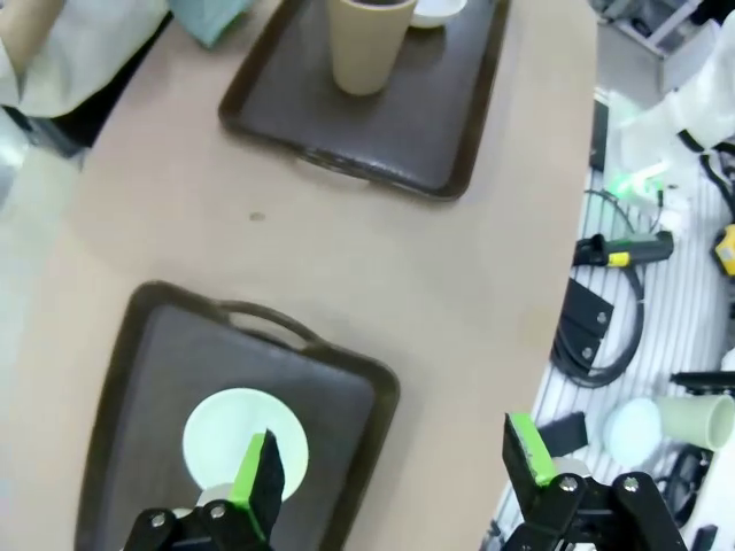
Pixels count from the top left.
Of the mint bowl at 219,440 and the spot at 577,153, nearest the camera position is the mint bowl at 219,440.
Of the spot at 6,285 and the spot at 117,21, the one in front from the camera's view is the spot at 117,21.
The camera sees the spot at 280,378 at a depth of 40.5 centimetres.
